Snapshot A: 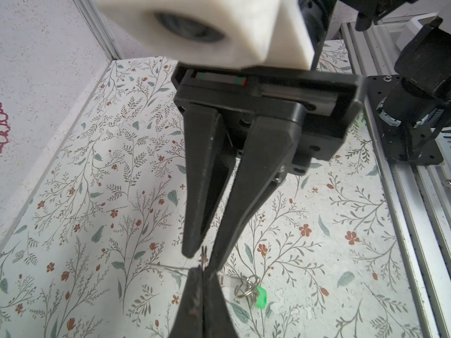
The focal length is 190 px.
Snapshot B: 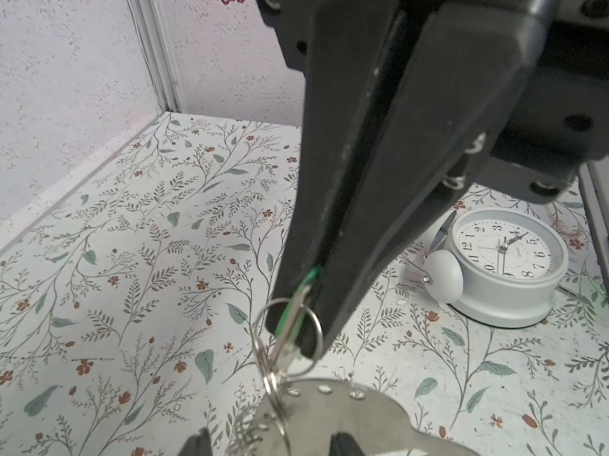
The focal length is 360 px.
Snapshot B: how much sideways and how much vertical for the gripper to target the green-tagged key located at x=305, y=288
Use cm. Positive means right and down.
1.0, -4.0
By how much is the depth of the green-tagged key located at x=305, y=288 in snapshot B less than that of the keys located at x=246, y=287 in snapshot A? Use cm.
19.5
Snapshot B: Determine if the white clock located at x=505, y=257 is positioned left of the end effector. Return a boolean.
False
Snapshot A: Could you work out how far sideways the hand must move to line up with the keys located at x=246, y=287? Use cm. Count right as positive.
6.9
